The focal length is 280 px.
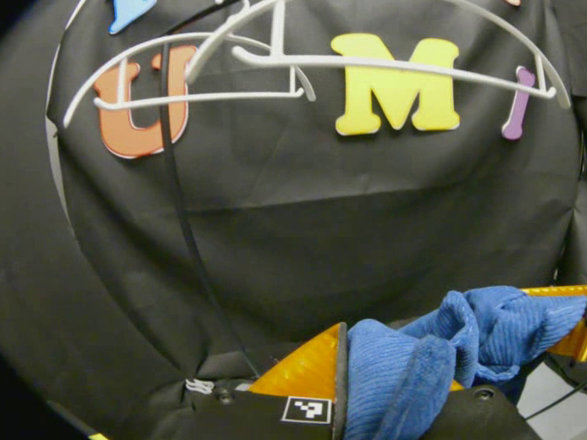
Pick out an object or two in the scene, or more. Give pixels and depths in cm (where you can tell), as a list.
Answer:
- thin black pole (175, 182): 42.5 cm
- blue ribbed garment (409, 372)
- black cloth wall (368, 220): 66.2 cm

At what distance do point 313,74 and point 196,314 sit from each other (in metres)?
0.850

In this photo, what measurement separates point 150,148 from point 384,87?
0.576 m

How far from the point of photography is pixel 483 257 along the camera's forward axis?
70.1 centimetres

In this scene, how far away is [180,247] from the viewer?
693 mm

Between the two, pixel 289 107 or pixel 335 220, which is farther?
pixel 335 220

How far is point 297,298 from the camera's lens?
2.469 ft

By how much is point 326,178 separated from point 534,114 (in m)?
0.684

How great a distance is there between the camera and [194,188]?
0.623m

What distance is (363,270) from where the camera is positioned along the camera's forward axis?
71.7 centimetres

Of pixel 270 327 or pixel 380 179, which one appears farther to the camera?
pixel 270 327

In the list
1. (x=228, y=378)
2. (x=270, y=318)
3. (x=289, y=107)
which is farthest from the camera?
(x=228, y=378)

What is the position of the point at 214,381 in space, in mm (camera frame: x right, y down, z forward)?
(-374, 749, 908)

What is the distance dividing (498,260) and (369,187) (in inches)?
21.44

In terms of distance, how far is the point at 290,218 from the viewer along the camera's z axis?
0.659 metres

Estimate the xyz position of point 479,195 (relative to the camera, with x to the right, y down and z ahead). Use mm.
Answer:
(519, -78, 627)

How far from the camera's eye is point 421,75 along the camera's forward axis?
0.508 m

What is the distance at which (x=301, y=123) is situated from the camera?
580 mm
